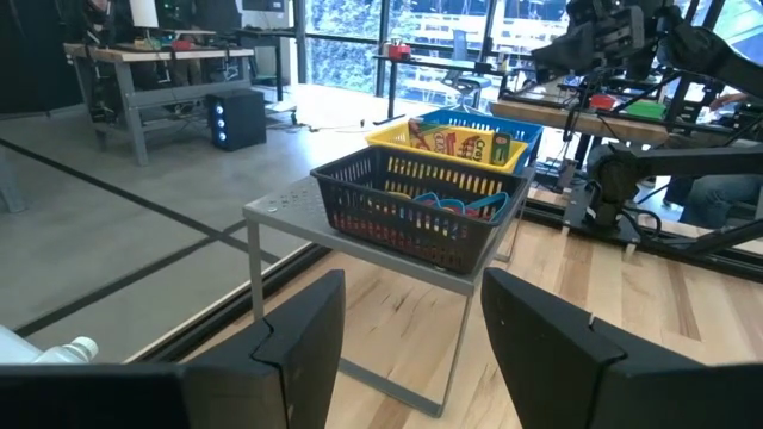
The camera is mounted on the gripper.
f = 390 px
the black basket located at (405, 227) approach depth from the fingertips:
6.9 inches.
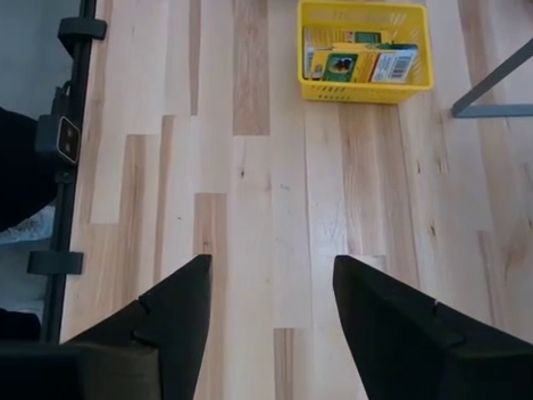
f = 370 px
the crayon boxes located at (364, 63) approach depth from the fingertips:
13.8 inches.
